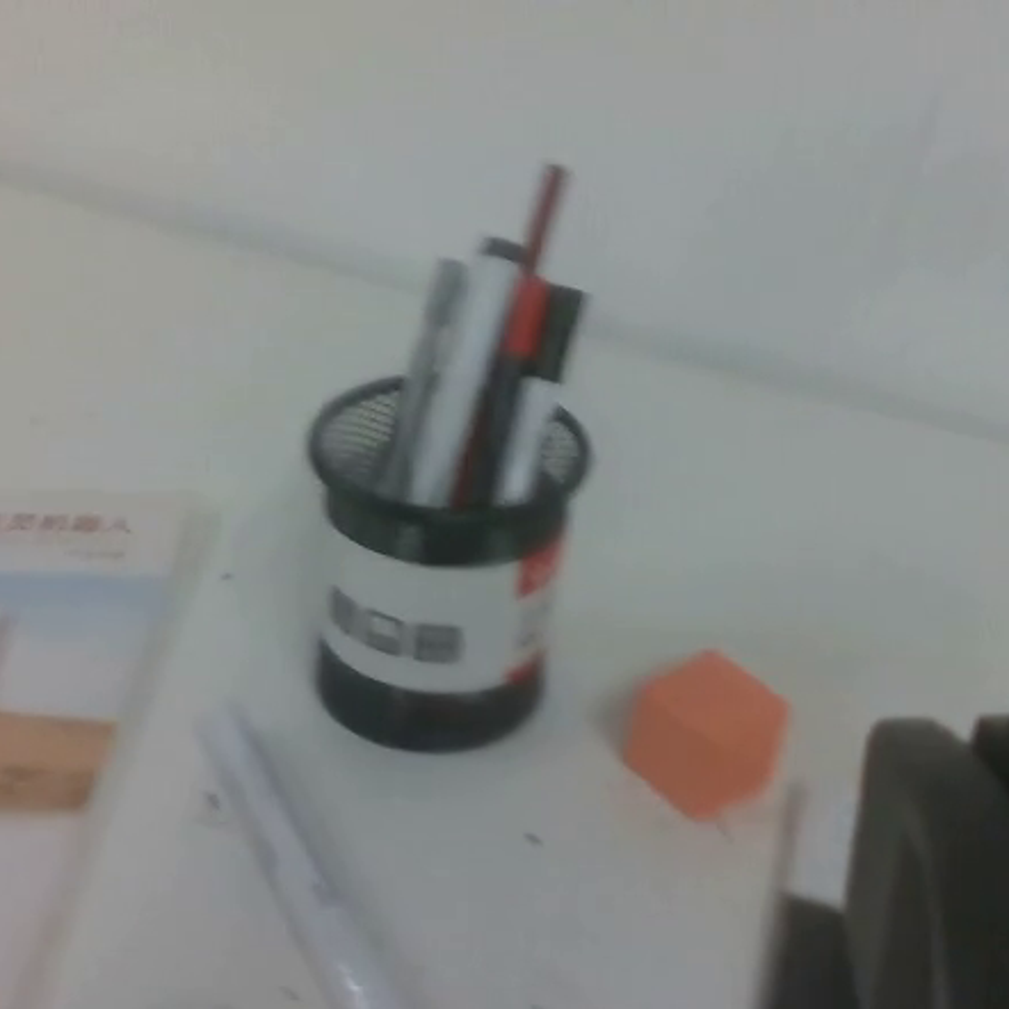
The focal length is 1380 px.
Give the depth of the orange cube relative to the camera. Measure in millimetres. roughly 439 mm
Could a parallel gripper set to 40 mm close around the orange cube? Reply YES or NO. NO
